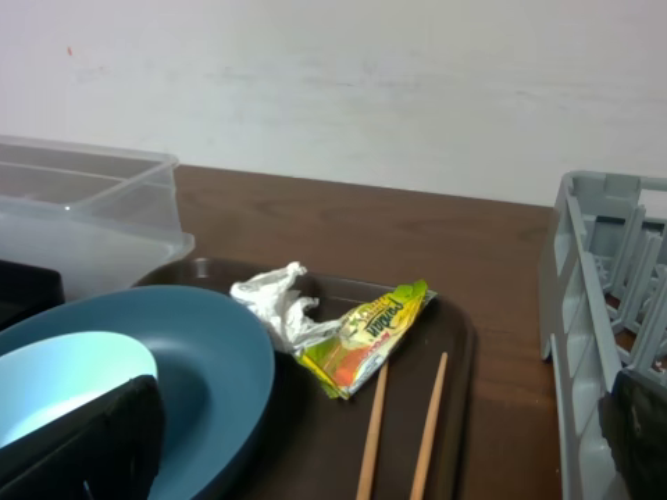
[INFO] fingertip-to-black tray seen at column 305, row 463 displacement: Left: 1.7 inches / down: 6.0 inches / forward: 4.5 inches
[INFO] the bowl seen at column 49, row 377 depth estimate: 11.3 inches
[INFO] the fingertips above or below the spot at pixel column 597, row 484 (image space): Above
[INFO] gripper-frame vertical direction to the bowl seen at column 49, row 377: Down
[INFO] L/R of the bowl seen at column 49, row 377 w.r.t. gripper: Left
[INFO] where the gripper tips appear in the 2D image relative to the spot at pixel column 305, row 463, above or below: Above
